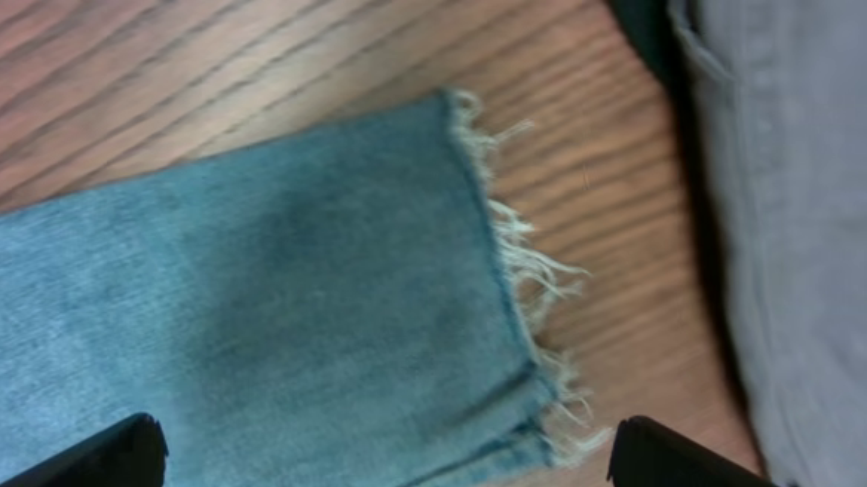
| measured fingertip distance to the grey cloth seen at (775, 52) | 15.2 cm. |
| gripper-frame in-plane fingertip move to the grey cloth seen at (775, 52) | Right 11.0 cm, up 7.0 cm. |
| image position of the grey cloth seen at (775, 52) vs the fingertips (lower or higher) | Higher. |
